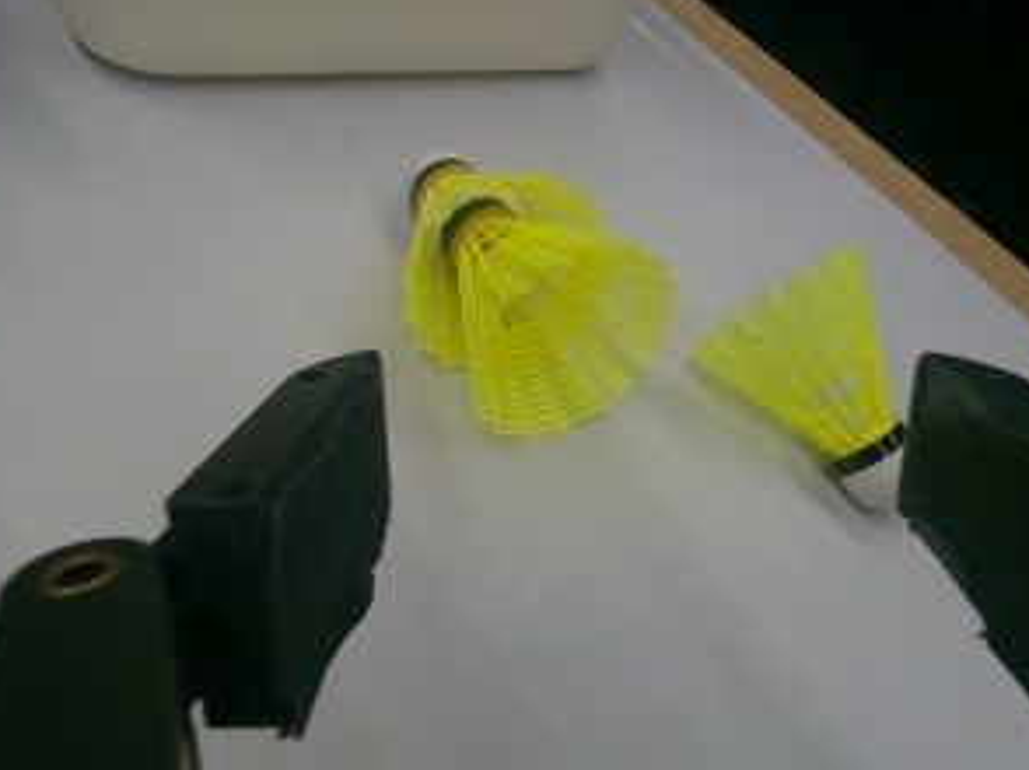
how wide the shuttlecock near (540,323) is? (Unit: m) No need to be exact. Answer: 0.06 m.
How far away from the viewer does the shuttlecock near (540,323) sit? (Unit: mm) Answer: 240 mm.
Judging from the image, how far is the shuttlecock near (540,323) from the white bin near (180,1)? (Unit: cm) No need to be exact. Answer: 16 cm.
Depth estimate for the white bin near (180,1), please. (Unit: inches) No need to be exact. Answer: 10 in.
